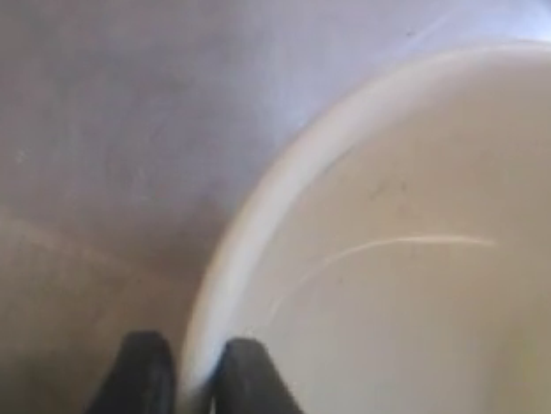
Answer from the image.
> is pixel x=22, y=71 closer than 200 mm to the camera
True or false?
True
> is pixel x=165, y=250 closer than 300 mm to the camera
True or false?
True
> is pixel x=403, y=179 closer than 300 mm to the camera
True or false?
True
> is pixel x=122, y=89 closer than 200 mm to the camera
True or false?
True
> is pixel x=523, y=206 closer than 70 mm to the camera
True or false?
False
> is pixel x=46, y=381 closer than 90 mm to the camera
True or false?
False
